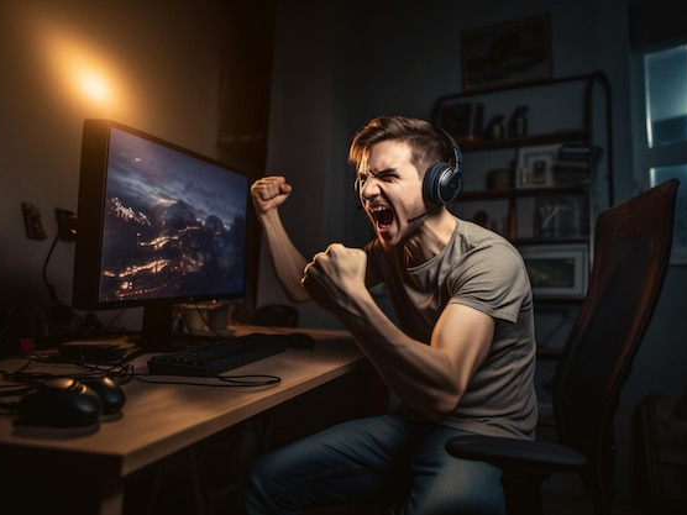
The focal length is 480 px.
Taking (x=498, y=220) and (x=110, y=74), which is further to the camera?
(x=498, y=220)

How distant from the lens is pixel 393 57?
345 cm

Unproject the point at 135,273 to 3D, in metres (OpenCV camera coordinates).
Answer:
(-0.47, 0.04, 1.11)

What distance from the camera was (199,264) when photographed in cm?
136

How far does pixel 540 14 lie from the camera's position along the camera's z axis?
2.99 metres

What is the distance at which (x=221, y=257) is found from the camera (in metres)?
1.47

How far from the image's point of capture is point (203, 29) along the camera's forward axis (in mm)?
2679

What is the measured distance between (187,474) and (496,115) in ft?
8.76

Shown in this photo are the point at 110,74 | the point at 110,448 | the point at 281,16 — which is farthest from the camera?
the point at 281,16

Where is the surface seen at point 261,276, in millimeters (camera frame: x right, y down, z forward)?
(-489, 111, 2896)

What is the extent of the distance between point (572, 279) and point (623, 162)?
2.38ft

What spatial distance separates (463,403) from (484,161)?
229 centimetres

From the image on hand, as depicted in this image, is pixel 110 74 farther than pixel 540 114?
No

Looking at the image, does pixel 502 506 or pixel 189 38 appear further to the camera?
pixel 189 38

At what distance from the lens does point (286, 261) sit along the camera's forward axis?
1558 mm

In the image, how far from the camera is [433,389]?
2.68 ft

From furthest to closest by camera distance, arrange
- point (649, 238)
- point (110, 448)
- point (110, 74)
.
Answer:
point (110, 74) > point (649, 238) > point (110, 448)

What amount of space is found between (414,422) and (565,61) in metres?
2.61

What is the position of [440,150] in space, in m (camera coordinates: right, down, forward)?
(0.26, -0.28, 1.27)

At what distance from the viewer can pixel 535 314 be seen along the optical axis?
9.27 feet

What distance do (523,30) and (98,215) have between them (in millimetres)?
2927

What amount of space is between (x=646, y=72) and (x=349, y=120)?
1.86m

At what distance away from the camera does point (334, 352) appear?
1.35 metres
